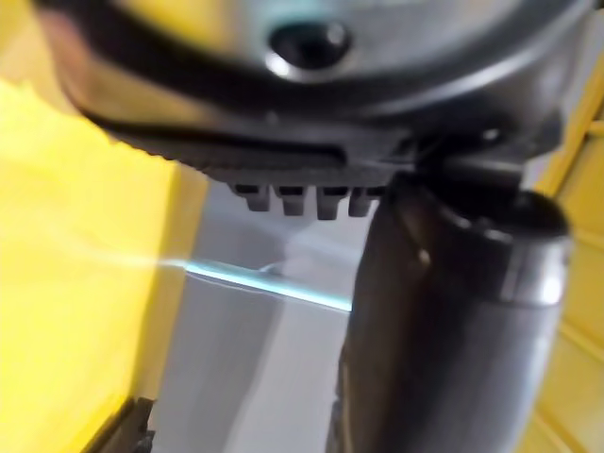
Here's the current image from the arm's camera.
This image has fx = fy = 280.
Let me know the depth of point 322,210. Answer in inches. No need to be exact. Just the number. 5
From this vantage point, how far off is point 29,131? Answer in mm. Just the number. 116
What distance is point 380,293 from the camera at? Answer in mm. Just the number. 61
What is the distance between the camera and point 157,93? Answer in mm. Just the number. 47
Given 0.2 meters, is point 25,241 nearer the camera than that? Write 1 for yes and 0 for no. 1
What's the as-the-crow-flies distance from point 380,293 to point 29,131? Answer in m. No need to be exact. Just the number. 0.16
